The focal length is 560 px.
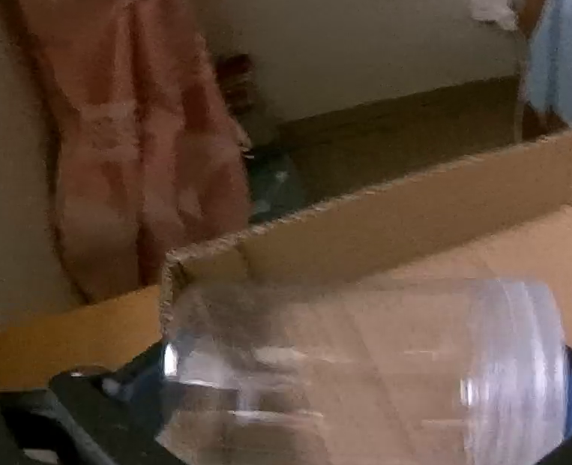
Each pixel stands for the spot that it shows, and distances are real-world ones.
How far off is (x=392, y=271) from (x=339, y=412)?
0.201 m

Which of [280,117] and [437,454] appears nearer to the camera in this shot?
[437,454]

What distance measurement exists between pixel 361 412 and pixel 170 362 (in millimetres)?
44

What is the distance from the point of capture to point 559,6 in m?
0.876

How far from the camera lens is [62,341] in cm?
33.2

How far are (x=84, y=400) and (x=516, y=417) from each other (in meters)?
0.087

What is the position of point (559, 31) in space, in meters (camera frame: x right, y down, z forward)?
(0.501, -0.374, 0.901)

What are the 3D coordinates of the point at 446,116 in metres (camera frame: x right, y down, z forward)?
(0.366, -0.267, 1.230)

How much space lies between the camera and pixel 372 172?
114.7cm

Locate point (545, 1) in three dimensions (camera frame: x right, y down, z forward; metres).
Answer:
(0.497, -0.454, 0.940)

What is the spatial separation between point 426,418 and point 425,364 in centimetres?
1.2

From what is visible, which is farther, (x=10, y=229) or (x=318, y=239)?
(x=10, y=229)

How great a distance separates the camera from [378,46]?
1143mm

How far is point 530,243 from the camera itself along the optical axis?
31.0 centimetres

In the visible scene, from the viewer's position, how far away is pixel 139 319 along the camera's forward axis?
33.5cm

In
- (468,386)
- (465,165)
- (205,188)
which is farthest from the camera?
(205,188)

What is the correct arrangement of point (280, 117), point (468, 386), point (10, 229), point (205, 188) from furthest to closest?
point (280, 117) → point (205, 188) → point (10, 229) → point (468, 386)

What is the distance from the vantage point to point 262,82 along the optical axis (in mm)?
1148

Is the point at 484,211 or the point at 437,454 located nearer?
the point at 437,454

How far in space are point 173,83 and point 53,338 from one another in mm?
510

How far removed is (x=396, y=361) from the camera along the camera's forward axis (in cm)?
12.0

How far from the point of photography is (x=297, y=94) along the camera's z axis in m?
1.189

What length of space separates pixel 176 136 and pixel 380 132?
0.587 m
